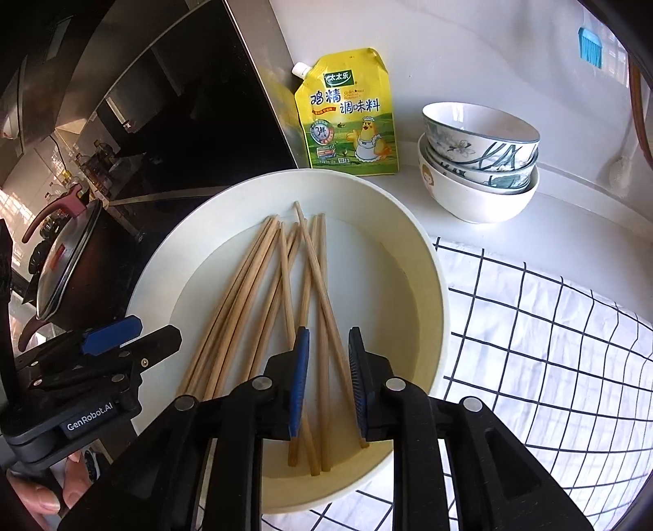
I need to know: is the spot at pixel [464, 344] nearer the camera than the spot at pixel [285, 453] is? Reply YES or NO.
NO
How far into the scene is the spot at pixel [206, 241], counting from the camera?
About 10.7 in
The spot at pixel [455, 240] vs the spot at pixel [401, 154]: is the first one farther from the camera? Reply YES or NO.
NO
